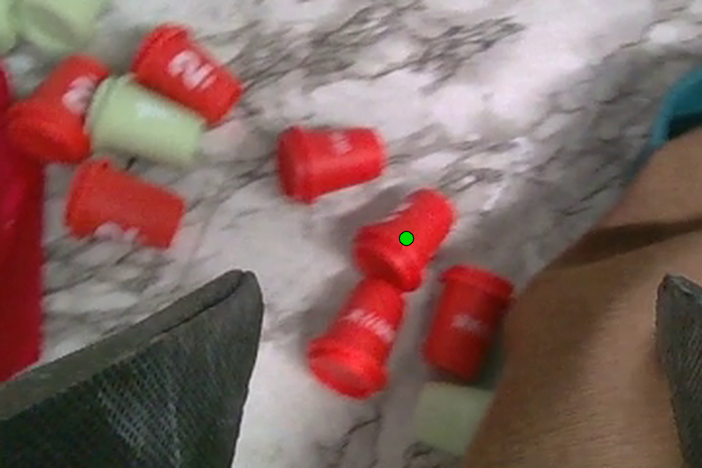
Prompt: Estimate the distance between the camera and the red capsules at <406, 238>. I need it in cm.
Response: 32.2

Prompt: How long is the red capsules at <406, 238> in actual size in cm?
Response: 4.5

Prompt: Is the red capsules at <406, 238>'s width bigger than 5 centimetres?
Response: No.

